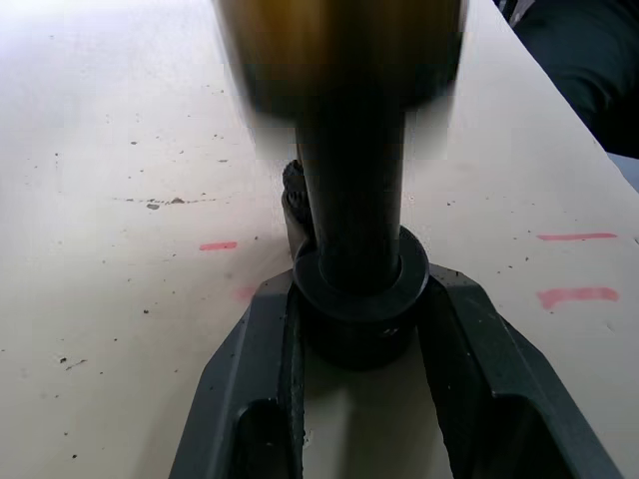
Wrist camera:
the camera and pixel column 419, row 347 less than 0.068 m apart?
Nope
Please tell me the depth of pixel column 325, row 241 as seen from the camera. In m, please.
0.072 m
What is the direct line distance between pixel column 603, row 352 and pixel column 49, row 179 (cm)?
18.3 cm
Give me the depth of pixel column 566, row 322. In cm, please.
10.0 cm
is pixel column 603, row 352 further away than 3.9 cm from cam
Yep
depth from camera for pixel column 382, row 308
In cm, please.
7.5 cm
